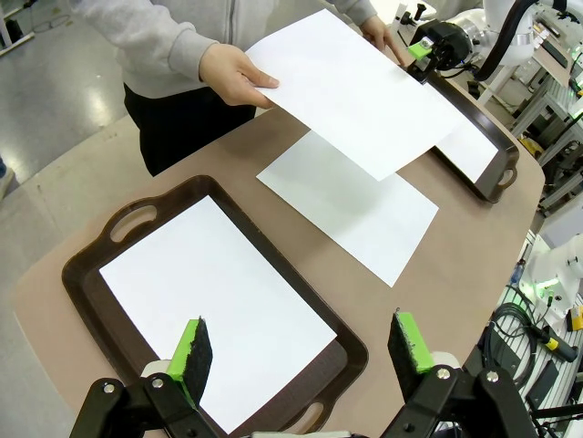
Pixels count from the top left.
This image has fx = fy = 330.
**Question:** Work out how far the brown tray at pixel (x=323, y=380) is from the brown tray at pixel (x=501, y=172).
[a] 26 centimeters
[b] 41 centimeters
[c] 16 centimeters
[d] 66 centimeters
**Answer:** d

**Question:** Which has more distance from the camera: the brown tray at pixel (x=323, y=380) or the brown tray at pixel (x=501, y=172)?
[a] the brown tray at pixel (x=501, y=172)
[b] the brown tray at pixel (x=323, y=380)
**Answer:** a

